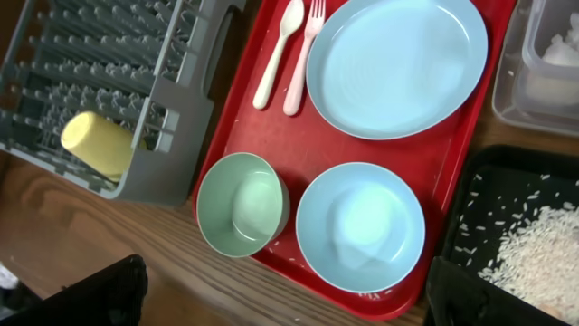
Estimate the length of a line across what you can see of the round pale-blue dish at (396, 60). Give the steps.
Real size ≈ 18.6 cm
Opposite edges: (307, 70), (482, 70)
Size in the image = 482 - 307 = 175 px
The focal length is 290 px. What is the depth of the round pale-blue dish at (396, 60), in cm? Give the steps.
Distance from the camera = focal length * real size / size in the image = 290 * 18.6 / 175 = 30.8 cm
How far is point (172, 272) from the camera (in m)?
0.42
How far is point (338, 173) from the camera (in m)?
0.29
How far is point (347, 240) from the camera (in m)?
0.31
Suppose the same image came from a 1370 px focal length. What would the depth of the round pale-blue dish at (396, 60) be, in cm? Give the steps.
Distance from the camera = focal length * real size / size in the image = 1370 * 18.6 / 175 = 145.6 cm
